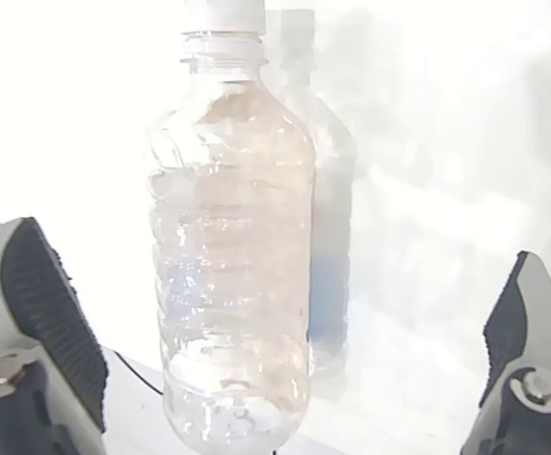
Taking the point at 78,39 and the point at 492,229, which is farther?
the point at 78,39

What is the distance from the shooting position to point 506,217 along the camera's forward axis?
162mm

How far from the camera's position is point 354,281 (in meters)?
0.20

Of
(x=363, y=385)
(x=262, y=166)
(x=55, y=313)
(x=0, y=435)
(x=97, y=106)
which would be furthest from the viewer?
(x=97, y=106)

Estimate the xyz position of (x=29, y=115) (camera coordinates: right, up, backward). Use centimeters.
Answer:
(-15.2, 6.9, -28.2)

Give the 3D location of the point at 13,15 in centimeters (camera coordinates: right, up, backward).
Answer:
(-15.1, 12.2, -26.2)

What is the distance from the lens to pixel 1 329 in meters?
0.09

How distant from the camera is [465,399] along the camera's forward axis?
0.19 metres

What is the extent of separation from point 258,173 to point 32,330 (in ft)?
0.30

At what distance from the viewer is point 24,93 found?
0.914 feet

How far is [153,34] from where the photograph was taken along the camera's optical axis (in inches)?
8.50

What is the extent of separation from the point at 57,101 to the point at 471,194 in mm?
230

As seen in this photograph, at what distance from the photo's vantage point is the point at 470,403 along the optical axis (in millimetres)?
192

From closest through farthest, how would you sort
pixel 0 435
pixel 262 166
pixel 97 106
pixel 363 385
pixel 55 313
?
pixel 0 435 → pixel 55 313 → pixel 262 166 → pixel 363 385 → pixel 97 106

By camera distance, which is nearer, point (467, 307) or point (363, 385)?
point (467, 307)

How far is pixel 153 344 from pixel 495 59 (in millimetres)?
244

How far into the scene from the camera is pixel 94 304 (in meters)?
0.31

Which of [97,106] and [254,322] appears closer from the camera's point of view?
[254,322]

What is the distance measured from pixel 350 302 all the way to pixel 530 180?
90mm

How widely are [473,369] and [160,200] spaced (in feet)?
0.47

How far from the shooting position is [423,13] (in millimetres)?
155

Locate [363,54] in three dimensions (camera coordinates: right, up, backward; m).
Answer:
(0.033, 0.064, -0.170)
